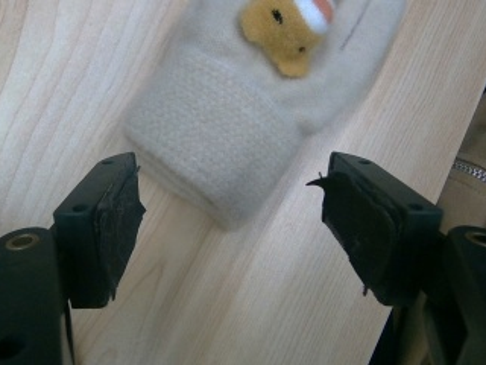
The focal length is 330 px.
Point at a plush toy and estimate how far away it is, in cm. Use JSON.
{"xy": [286, 25], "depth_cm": 14.0}
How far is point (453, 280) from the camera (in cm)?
6.1
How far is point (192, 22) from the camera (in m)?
0.15
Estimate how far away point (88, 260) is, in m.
0.08
